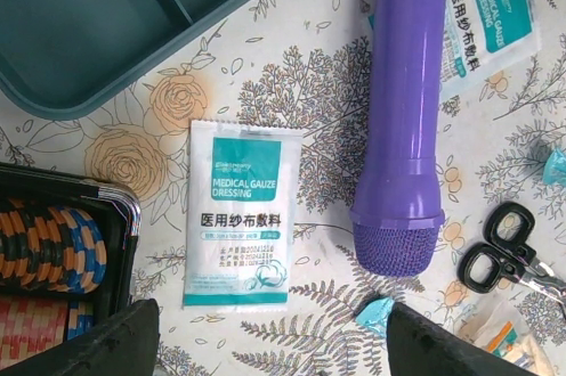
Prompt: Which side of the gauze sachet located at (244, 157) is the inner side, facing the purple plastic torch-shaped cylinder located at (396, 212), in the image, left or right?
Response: Right

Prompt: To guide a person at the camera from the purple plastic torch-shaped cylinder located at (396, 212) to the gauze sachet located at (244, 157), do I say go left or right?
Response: Left

